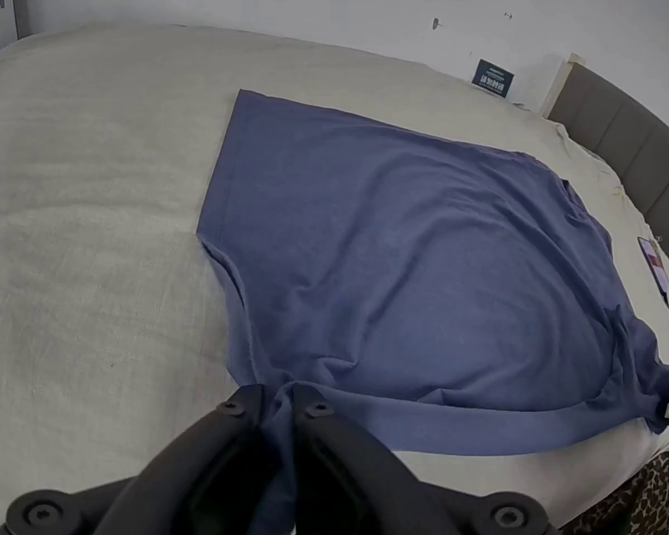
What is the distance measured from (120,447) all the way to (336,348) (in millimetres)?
149

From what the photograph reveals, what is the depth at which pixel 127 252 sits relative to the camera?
0.21 m

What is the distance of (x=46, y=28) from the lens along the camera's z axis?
2.086 feet

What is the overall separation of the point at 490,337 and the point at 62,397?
0.32 metres

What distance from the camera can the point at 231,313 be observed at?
203mm

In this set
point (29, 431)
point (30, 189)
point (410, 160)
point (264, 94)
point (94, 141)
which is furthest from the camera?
point (264, 94)

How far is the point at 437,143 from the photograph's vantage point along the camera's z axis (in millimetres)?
453

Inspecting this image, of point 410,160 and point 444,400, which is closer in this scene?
point 444,400

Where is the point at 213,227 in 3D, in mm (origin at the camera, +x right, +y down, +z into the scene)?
(-99, -33, 245)

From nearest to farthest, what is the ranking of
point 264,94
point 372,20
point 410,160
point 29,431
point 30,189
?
point 29,431 → point 30,189 → point 410,160 → point 264,94 → point 372,20

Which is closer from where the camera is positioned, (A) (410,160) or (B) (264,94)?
(A) (410,160)

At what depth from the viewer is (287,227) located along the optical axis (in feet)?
0.88

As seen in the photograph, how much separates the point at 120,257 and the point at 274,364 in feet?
0.47

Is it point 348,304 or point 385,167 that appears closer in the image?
point 348,304

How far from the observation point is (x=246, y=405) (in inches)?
3.62

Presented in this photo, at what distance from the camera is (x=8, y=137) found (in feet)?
0.77

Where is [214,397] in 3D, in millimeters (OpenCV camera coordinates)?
(-69, 79, 170)

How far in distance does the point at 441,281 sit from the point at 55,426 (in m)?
0.31

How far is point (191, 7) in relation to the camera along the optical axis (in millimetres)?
760

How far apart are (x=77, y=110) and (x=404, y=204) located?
1.485ft

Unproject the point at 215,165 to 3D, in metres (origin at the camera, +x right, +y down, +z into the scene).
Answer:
(-0.120, -0.105, 0.295)

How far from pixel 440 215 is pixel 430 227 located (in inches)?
1.15

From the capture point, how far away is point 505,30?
2.897 feet
